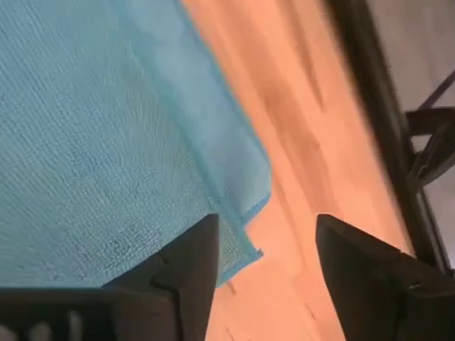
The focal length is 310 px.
Looking at this frame, should the TCP go left to align with the blue towel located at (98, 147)? Reply YES or NO.
Answer:
YES
Would a 0.02 meters advance of the TCP along its approach vector fall short of the blue towel? Reply YES or NO.
Answer:
YES
Report the blue towel's offset above or below the gripper's aim line in the gripper's frame. Give it in meters.
Answer:
up by 0.017 meters
